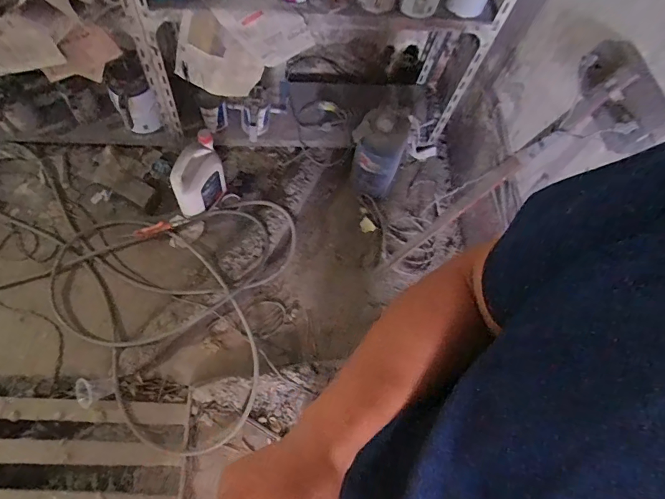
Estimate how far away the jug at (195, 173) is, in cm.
144.0
